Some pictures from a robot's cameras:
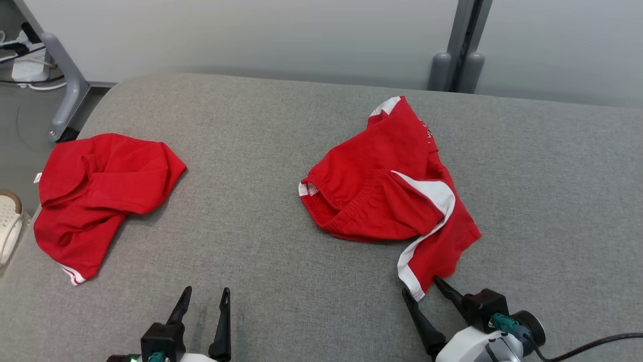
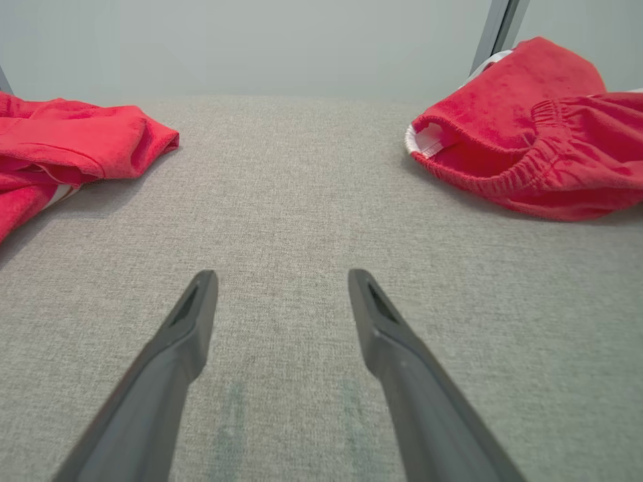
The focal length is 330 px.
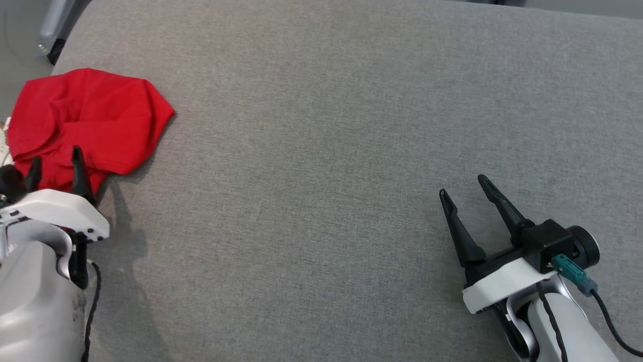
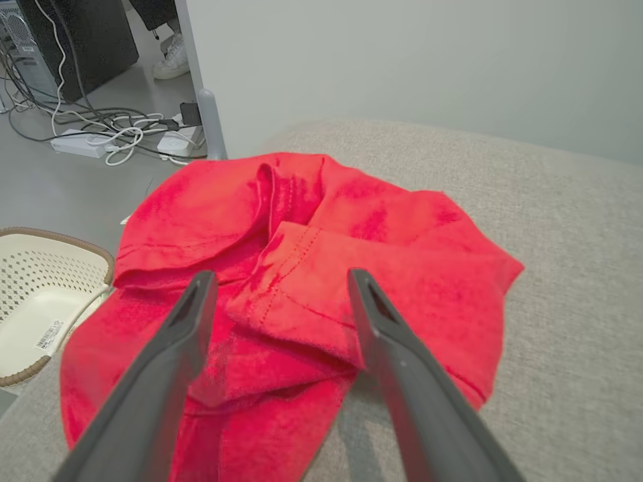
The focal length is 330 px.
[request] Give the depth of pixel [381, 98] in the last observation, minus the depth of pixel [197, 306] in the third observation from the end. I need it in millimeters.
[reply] 507 mm
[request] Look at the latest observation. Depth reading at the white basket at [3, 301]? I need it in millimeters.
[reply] 525 mm
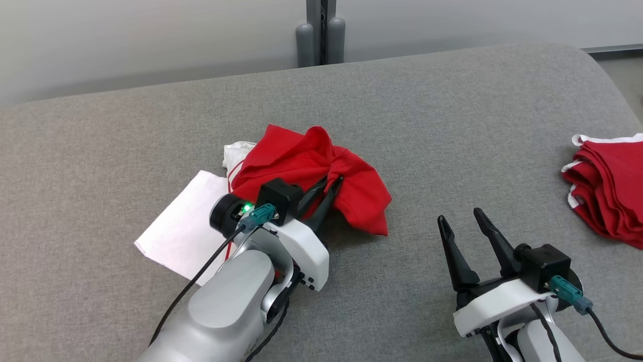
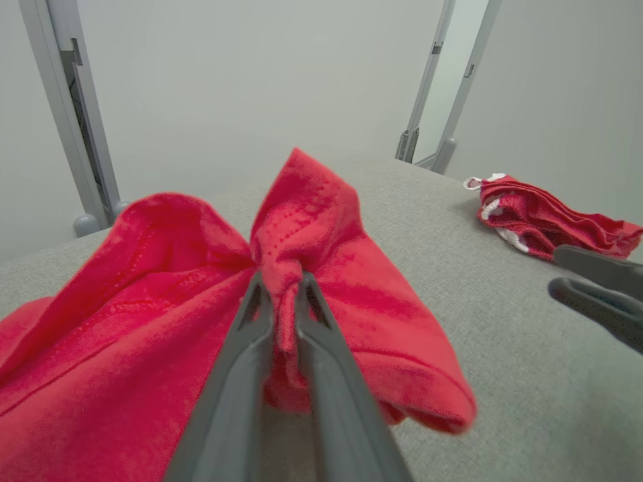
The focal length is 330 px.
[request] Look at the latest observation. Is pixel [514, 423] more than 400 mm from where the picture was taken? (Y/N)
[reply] N
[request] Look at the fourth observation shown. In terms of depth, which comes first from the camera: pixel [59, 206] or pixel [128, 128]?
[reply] Pixel [59, 206]
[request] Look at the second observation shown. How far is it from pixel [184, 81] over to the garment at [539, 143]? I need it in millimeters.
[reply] 669 mm
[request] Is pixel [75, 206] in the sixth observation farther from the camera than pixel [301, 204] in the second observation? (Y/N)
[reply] Y
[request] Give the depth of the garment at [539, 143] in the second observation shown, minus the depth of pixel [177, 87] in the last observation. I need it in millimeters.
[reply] -361 mm
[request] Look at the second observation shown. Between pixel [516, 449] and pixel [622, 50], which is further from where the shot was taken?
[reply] Pixel [622, 50]
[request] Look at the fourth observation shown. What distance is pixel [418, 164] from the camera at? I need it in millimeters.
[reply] 269 mm
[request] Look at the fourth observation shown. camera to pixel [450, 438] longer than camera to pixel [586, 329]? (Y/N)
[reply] N
